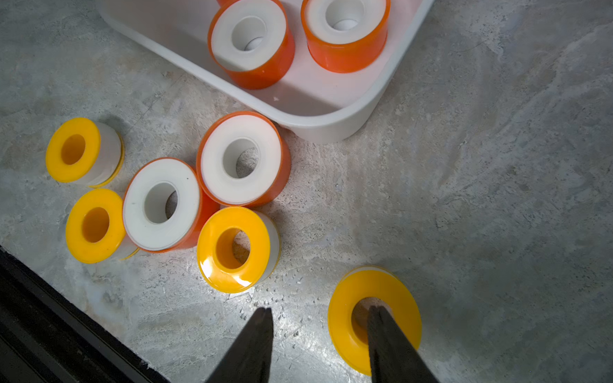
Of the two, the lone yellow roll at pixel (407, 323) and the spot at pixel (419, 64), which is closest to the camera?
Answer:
The lone yellow roll at pixel (407, 323) is nearer the lens.
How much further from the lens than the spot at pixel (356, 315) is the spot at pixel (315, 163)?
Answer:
0.029 meters, approximately.
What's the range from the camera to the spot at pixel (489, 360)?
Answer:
Close to 0.152 meters.
